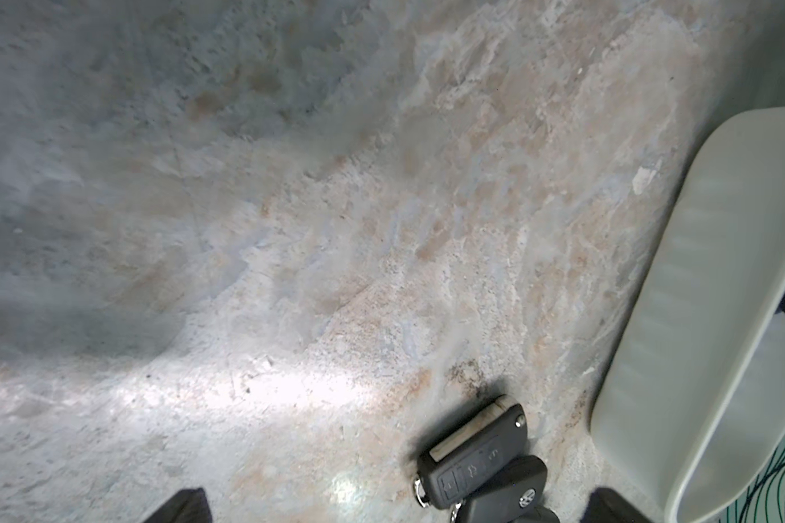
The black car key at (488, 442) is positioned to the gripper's right.
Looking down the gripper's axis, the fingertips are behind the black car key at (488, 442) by 2.9 inches.
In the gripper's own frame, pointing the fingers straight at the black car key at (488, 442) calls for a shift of 1.8 inches right and 2.4 inches down.
